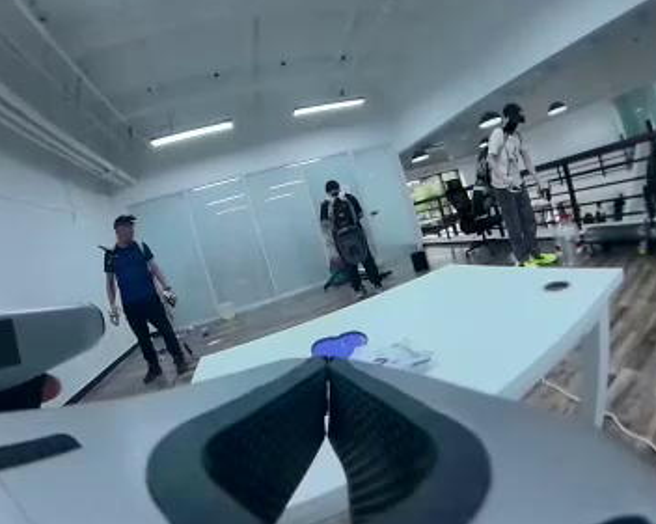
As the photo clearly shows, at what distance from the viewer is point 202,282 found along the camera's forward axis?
466.0cm

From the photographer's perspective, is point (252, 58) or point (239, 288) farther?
point (239, 288)

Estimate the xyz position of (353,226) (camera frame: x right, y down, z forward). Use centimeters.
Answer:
(32.3, -45.0, 355.8)

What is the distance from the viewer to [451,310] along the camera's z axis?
615 millimetres

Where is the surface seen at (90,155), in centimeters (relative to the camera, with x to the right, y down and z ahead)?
(-291.5, -121.1, 267.6)

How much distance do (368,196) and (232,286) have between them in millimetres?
3035

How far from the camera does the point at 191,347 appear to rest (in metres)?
3.42

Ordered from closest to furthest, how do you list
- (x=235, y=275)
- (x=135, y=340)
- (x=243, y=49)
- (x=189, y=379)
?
(x=189, y=379), (x=243, y=49), (x=135, y=340), (x=235, y=275)

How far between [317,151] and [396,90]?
76.20 inches

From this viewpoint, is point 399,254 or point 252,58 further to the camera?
point 399,254

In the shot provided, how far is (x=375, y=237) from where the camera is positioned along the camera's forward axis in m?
5.40

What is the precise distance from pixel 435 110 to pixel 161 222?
5010mm

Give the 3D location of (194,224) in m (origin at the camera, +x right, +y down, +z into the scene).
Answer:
(-2.314, -0.610, 4.587)

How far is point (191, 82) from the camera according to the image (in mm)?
3438

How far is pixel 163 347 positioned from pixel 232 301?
55.55 inches

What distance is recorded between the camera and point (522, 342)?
0.39 metres

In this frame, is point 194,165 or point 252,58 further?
point 194,165

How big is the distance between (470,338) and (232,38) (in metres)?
4.00

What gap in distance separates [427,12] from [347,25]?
1.20 m

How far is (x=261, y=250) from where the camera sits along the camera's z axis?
4908mm

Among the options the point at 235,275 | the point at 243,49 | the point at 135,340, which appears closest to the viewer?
the point at 243,49

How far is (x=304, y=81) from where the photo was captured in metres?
3.95

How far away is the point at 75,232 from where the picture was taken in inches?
115.75
